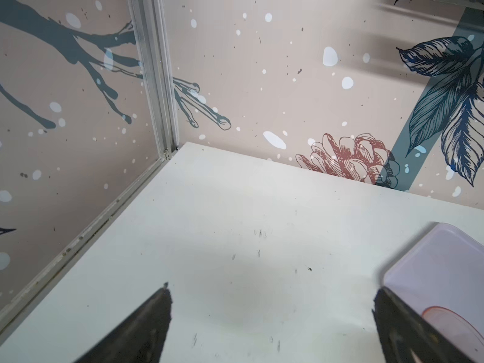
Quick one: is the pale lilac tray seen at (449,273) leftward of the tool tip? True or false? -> false
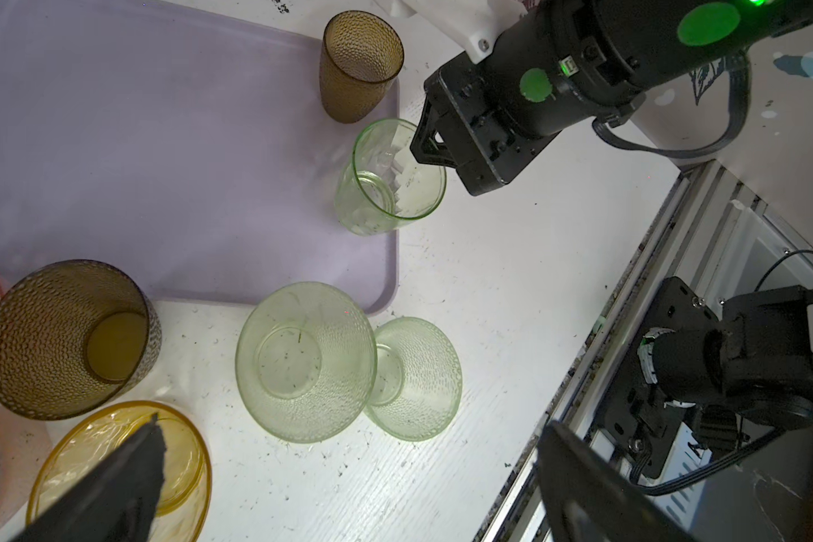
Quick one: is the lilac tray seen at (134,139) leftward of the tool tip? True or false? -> true
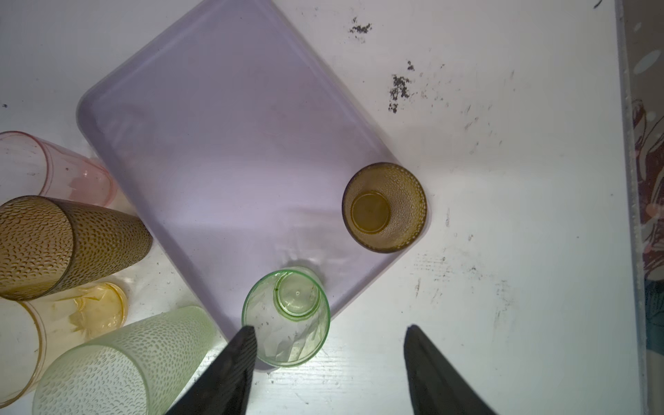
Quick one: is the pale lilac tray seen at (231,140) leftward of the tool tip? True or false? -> true
